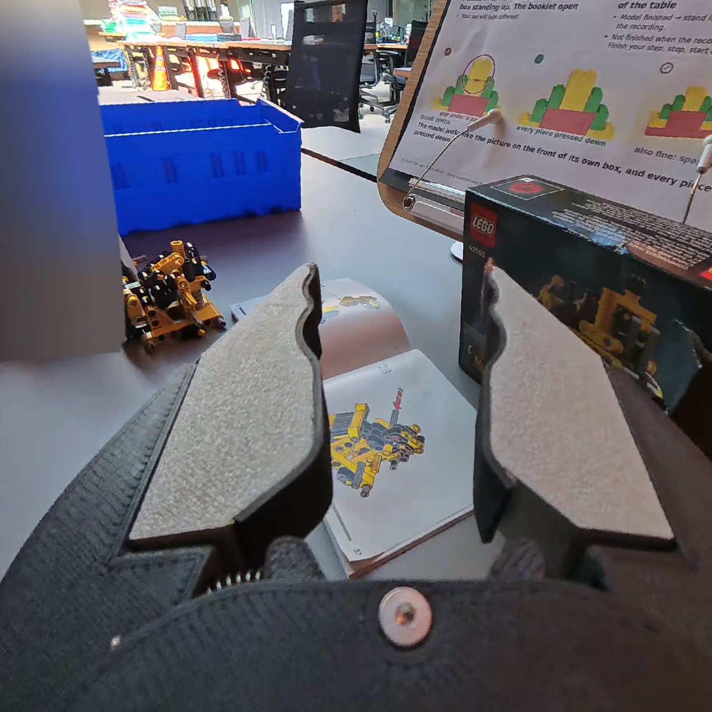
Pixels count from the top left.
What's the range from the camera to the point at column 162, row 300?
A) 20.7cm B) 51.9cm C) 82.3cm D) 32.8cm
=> D
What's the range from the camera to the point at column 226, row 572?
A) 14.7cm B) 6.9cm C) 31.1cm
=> B
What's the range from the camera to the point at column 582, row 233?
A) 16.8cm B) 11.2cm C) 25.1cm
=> A
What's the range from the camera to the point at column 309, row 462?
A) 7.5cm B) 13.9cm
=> A
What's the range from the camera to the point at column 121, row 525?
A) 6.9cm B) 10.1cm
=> A
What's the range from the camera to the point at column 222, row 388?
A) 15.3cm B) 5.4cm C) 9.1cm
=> C
